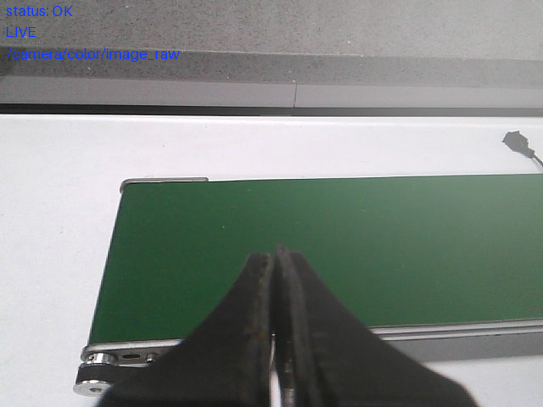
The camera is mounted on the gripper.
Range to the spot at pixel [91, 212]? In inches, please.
17.5 inches
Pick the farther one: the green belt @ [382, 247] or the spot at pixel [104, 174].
the spot at pixel [104, 174]
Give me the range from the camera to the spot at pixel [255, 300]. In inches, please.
3.4 inches
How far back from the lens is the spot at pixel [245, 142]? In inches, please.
21.2 inches
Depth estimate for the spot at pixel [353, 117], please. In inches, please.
23.1 inches
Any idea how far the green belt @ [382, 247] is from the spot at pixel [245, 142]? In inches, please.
9.9 inches
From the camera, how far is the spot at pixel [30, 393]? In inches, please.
12.7 inches
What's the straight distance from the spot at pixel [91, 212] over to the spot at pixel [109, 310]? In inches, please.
6.9 inches
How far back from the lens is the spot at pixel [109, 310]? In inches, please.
11.8 inches
